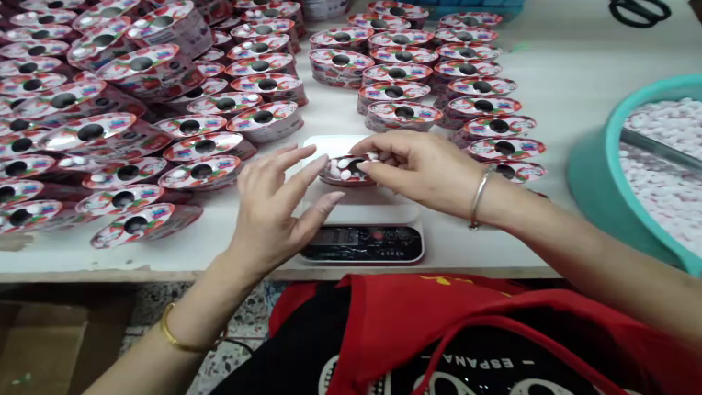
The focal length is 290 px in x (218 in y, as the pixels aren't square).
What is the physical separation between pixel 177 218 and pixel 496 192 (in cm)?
32.6

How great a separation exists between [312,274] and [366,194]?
5.54 inches

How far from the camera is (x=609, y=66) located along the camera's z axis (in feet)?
1.383

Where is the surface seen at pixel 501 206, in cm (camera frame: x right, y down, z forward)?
(9.3, 0.6, 18.7)

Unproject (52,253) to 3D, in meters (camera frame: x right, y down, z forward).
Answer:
(-0.369, 0.088, 0.377)

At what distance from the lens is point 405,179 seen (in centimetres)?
21.3

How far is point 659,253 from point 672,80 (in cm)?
24.7

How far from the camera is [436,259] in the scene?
384mm

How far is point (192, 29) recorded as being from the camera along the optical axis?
0.292 metres

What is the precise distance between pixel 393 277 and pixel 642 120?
0.395 metres

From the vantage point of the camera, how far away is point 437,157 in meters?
0.198

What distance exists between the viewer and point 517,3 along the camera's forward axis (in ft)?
1.227

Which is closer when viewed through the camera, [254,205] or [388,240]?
[254,205]

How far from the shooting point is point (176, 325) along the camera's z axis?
0.268 meters

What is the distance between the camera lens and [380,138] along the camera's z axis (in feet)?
0.740

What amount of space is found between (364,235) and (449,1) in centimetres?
47.5

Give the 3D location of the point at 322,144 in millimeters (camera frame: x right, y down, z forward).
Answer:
(-37, -91, 360)

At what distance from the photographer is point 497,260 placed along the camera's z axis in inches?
15.17

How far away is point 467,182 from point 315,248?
22.3cm
